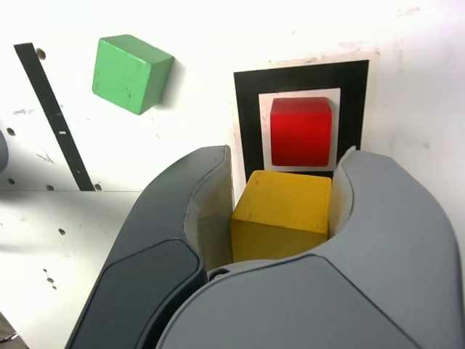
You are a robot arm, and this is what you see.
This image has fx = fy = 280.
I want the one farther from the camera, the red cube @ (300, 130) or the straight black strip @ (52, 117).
the straight black strip
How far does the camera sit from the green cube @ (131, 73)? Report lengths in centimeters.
20 centimeters
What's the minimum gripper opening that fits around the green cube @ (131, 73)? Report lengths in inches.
2 inches
